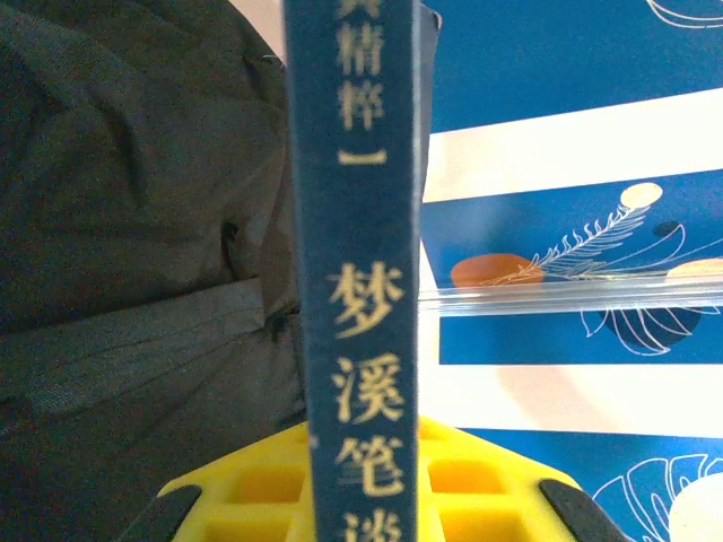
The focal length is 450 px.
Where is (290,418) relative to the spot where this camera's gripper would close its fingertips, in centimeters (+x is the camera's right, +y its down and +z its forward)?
(-6.6, 9.9, 30.6)

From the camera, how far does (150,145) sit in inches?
9.10

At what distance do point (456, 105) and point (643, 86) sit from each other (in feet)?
0.63

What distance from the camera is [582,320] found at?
786 millimetres

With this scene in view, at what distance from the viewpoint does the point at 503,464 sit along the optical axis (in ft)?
0.23

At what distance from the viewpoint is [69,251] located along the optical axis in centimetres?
20.0

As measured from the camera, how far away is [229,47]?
31.9 centimetres

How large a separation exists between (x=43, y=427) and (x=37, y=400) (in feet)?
0.07

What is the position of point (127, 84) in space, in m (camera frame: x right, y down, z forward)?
(-0.120, -0.095, 0.224)

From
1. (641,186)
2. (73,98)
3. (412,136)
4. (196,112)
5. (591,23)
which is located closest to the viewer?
(412,136)

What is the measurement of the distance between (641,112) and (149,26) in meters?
0.49

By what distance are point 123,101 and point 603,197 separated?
591mm

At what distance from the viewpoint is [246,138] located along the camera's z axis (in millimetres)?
320

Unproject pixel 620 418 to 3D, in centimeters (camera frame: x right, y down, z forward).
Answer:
(40.7, 23.3, 69.2)

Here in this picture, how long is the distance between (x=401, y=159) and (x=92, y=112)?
0.21 m

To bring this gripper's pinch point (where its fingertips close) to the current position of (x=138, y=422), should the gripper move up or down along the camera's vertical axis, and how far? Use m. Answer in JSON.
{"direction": "down", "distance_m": 0.055}

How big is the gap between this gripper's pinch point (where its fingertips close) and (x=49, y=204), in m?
0.18

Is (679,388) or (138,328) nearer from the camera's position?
(138,328)

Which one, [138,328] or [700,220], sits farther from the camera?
[700,220]

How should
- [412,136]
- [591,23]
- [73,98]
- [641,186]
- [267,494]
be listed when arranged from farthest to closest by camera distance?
1. [641,186]
2. [591,23]
3. [73,98]
4. [267,494]
5. [412,136]

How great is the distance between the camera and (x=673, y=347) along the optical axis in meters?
0.72

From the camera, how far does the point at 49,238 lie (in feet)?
0.63

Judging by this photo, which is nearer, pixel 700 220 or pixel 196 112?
pixel 196 112

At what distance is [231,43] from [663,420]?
0.77 m

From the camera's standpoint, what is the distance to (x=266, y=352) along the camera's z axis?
1.272 ft

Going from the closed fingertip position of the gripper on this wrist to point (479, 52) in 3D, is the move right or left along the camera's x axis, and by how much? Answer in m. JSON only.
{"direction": "right", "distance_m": 0.117}

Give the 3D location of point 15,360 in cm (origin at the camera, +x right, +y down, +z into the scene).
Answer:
(-14.1, 3.7, 17.9)
